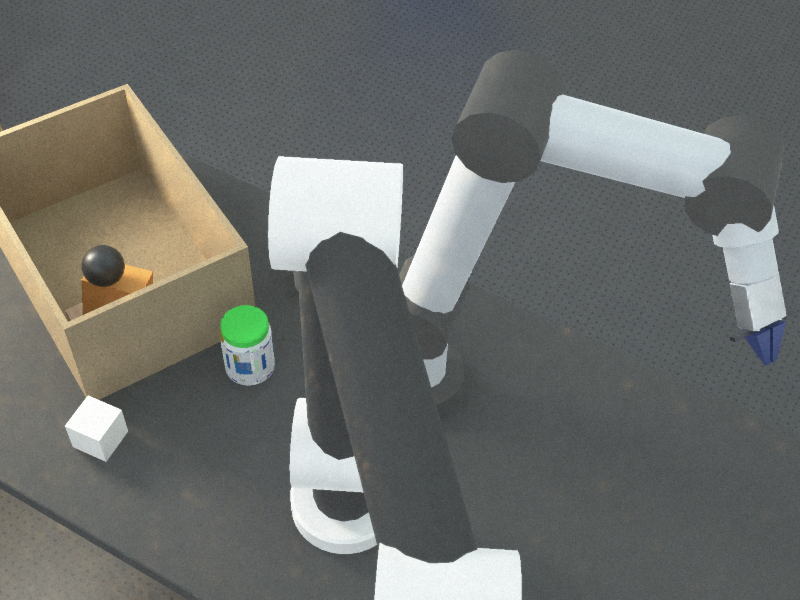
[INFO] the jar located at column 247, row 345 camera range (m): 1.53
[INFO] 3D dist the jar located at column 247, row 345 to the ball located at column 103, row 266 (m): 0.22
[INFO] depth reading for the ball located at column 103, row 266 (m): 1.53
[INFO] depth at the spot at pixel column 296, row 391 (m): 1.60
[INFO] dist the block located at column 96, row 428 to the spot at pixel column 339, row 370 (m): 0.61
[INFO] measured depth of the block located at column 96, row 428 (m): 1.50
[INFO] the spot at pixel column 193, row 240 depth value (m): 1.76
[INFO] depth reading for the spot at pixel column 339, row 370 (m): 1.01
